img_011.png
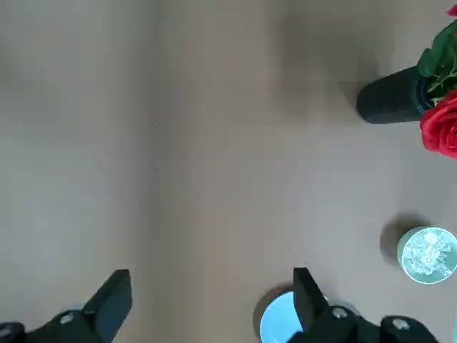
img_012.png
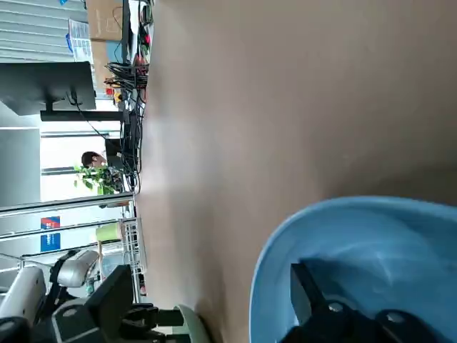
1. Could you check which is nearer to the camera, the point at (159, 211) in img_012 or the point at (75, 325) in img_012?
point at (75, 325) in img_012
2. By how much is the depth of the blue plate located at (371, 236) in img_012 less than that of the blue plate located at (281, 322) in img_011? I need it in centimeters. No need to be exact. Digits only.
57
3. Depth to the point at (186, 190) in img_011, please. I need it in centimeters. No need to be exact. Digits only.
65
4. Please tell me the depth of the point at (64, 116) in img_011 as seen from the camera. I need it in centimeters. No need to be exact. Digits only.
62
